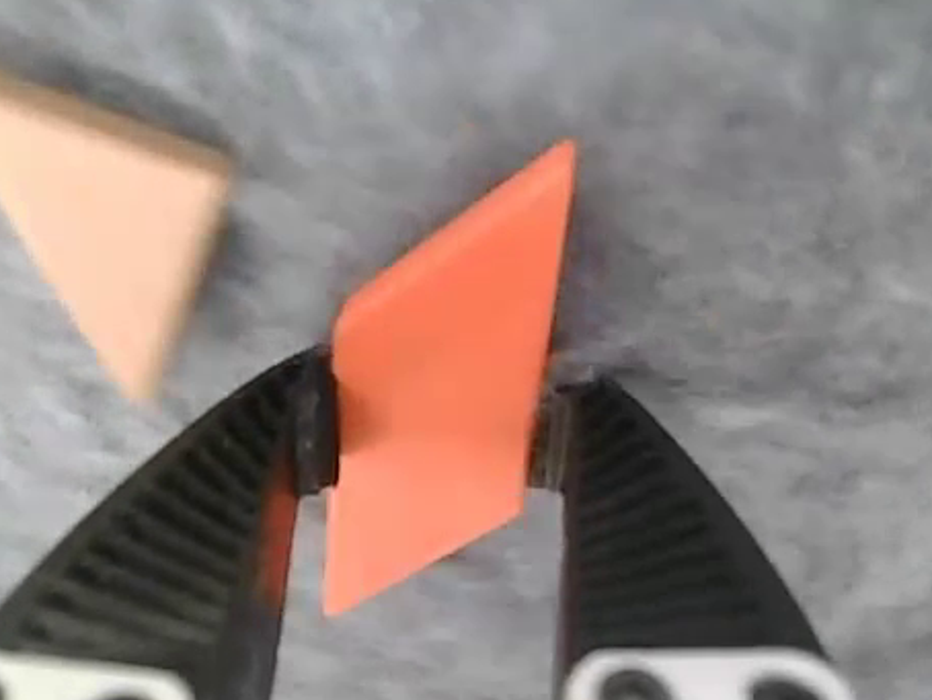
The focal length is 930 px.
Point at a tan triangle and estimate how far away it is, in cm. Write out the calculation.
Location: (85, 206)
Edge pixels: (17, 234), (168, 132)
Size in pixels = sqrt((168 - 17)**2 + (234 - 132)**2) = 182 px
True size ~ 2.1 cm
Depth = focal length * true size / size in pixels = 930 * 2.1 / 182 = 10.7 cm
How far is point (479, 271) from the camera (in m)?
0.106
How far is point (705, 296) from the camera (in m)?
0.122
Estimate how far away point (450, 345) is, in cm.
11.1
